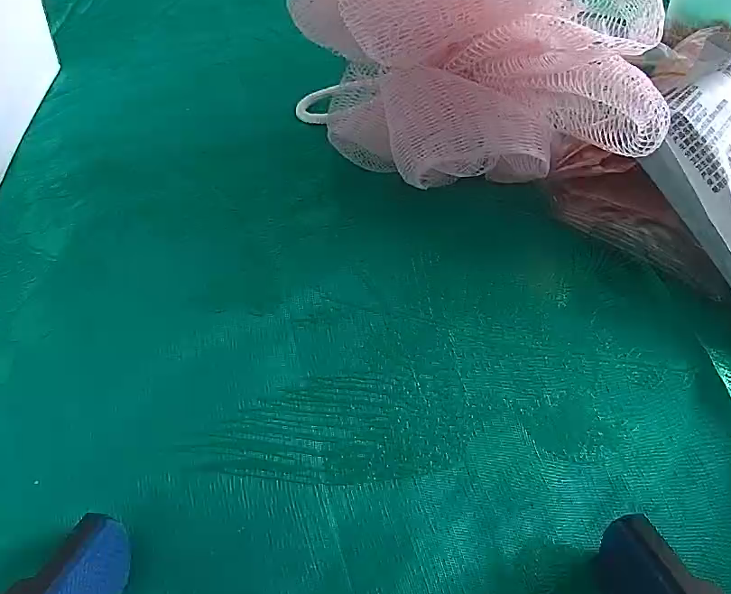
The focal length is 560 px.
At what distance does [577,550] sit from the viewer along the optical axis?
10.4cm

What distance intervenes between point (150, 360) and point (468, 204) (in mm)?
108

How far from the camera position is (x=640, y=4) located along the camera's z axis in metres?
0.137

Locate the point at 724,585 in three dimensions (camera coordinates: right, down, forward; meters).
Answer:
(0.083, 0.063, 0.095)

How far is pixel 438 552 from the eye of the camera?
0.105 meters

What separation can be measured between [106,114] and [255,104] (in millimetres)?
72

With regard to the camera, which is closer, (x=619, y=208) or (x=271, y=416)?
(x=271, y=416)

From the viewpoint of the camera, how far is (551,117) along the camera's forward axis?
132mm

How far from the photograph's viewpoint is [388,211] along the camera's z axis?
174 mm

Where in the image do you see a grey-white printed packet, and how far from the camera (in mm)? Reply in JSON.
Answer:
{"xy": [730, 172], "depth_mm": 145}

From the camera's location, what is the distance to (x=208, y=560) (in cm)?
10.2

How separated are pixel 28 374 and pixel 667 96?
21.0cm

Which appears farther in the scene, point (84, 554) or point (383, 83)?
point (383, 83)

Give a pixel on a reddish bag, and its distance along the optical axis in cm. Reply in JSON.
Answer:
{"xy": [625, 208], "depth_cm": 16.0}

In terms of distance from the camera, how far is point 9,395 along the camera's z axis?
0.420 feet

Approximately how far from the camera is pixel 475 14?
12.9 centimetres

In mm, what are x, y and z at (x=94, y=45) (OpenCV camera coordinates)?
(-163, -158, 287)

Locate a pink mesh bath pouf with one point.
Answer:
(482,54)

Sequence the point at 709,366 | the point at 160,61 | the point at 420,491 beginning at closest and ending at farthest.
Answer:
1. the point at 420,491
2. the point at 709,366
3. the point at 160,61

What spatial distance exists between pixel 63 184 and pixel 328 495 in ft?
0.523
